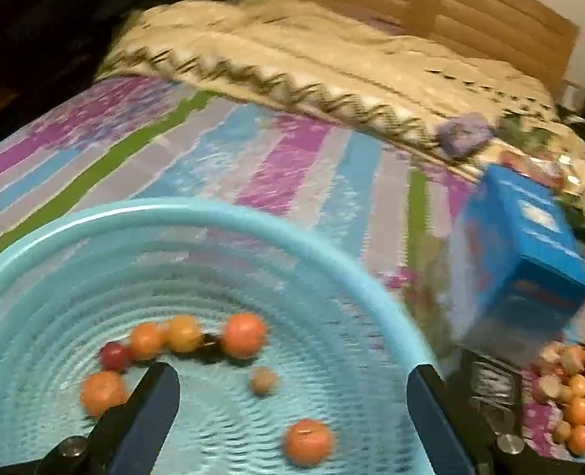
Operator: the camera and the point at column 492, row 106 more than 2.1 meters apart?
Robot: No
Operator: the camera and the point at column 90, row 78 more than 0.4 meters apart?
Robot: Yes
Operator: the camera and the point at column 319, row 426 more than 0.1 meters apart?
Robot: Yes
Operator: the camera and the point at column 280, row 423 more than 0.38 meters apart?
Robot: No
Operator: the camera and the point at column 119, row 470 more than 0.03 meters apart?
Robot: Yes
